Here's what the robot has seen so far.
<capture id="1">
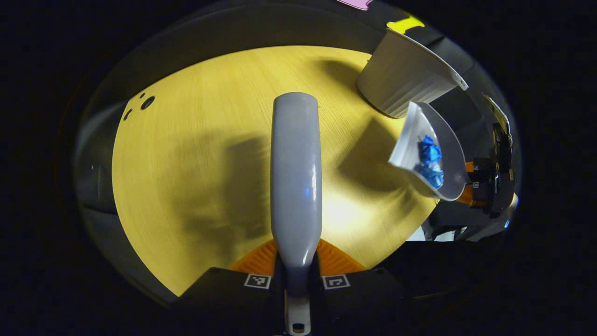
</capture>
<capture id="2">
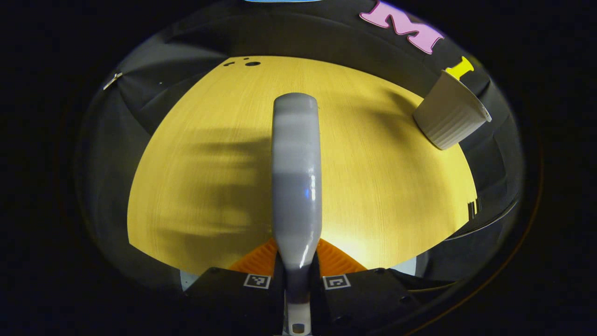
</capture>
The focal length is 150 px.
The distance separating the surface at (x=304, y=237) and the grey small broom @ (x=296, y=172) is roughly 4.7cm.
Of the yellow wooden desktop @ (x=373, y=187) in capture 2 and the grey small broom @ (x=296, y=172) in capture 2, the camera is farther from the yellow wooden desktop.
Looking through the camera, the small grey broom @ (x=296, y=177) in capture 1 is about 9.0cm away.
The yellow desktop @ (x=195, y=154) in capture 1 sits 16.5cm from the camera.
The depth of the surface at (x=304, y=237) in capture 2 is 8.4cm.
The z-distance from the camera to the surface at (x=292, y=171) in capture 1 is 9.0cm.
